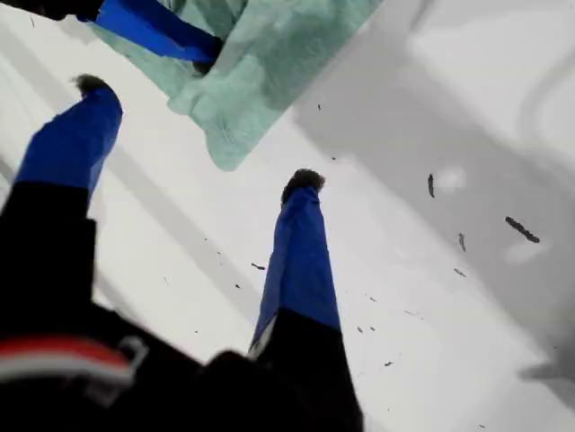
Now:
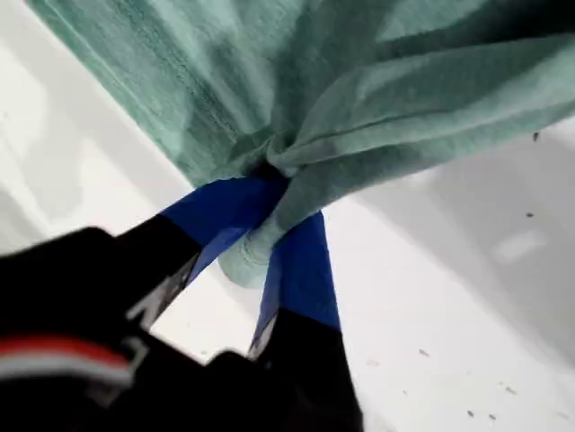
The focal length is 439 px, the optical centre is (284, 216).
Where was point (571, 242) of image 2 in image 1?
[355, 159]
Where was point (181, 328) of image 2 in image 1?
[180, 323]
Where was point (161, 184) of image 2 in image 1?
[150, 194]
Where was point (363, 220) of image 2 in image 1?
[258, 180]
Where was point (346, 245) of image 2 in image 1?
[255, 204]
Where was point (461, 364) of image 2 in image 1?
[342, 281]
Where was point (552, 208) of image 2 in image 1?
[337, 139]
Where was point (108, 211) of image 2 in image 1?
[121, 226]
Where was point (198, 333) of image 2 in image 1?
[192, 325]
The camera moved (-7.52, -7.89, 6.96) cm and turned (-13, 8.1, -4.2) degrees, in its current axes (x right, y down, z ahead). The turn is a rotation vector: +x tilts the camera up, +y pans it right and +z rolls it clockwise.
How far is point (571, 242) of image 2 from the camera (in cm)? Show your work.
Match in image 1: (355, 159)
Lens distortion: small
With the camera's turn undone = (355, 159) rotated by (13, -8.1, 4.2) degrees = (302, 58)
Parallax in x = 302 - 571 = -269 px
Pixels from centre = 302 - 284 = 18 px
Depth = (focal length * move right - pixels from centre * move ahead) / parallax = (439 * (-7.52) - 18 * 6.96) / (-269) = (-3301.28 - 125.28) / (-269) = -3426.56 / (-269) = 12.7 cm
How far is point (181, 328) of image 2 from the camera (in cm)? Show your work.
Match in image 1: (180, 323)
Lens distortion: small
With the camera's turn undone = (180, 323) rotated by (13, -8.1, 4.2) degrees = (111, 213)
Parallax in y = 213 - 328 = -115 px
Pixels from centre = 213 - 216 = -3 px
Depth = (focal length * move down - pixels from centre * move ahead) / parallax = (439 * (-7.89) - (-3) * 6.96) / (-115) = (-3463.71 - (-20.88)) / (-115) = -3442.83 / (-115) = 29.9 cm
